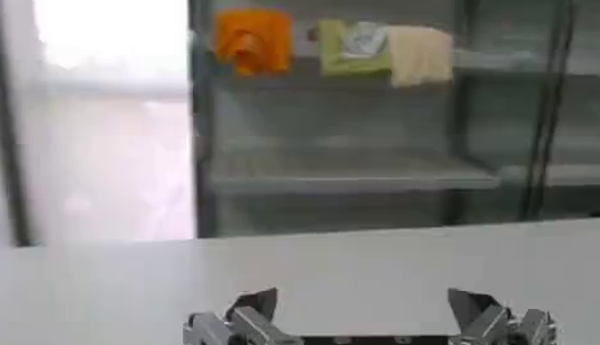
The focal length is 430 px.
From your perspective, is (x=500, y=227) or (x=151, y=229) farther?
(x=151, y=229)

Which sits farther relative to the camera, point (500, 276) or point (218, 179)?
point (218, 179)

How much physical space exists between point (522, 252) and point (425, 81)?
2.275 ft

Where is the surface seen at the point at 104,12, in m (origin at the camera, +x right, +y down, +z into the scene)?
(-0.669, -0.552, 1.559)

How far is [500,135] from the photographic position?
151.6cm

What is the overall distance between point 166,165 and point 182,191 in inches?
4.54

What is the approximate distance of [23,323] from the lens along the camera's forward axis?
16.47 inches

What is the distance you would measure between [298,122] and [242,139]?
7.94 inches

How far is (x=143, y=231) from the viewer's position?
1750 millimetres

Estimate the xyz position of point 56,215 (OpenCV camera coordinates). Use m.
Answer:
(-0.934, 0.169, 1.712)

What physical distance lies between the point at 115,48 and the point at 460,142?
1.301 metres

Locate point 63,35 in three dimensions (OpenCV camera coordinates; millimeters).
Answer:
(-813, -472, 1568)

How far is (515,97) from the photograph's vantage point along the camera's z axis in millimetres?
1499

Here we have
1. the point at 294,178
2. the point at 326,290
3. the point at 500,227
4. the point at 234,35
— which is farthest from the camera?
the point at 294,178

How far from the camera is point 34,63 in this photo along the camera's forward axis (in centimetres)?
158.1

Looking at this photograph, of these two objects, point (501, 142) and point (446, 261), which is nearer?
point (446, 261)

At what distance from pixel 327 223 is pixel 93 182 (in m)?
0.909

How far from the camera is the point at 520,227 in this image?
2.286 ft

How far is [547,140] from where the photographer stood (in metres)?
1.163

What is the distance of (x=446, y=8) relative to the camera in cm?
154.1

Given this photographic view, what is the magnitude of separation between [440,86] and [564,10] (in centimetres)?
52.9

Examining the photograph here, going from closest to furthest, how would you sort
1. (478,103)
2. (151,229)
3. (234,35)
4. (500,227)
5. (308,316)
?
(308,316), (500,227), (234,35), (478,103), (151,229)

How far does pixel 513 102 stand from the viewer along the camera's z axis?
1.506 metres
